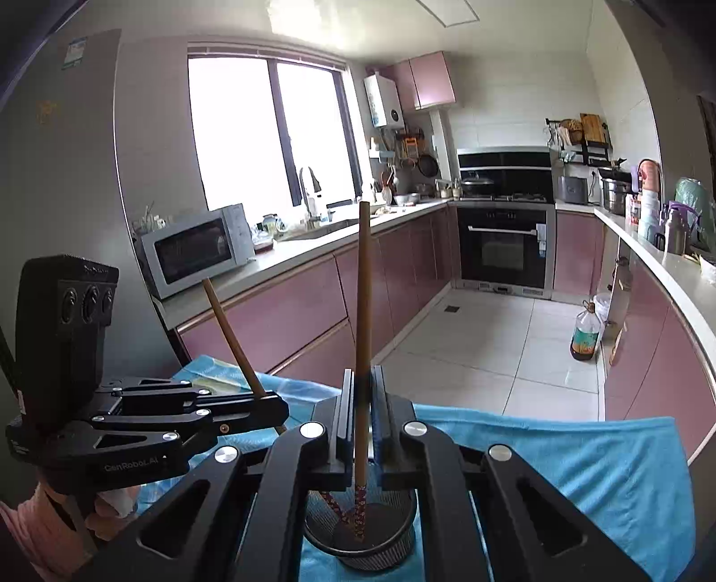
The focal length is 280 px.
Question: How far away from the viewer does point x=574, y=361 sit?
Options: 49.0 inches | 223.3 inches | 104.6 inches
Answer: 49.0 inches

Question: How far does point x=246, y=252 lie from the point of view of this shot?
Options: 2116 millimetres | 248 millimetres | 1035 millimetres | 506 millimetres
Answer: 1035 millimetres

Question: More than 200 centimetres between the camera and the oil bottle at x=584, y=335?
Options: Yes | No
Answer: No

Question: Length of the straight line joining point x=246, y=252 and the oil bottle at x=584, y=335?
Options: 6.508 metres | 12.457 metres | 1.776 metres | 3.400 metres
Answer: 1.776 metres

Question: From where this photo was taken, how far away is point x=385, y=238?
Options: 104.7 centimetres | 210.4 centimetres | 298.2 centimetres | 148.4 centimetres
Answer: 148.4 centimetres

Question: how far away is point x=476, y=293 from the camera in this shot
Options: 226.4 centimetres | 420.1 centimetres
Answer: 226.4 centimetres

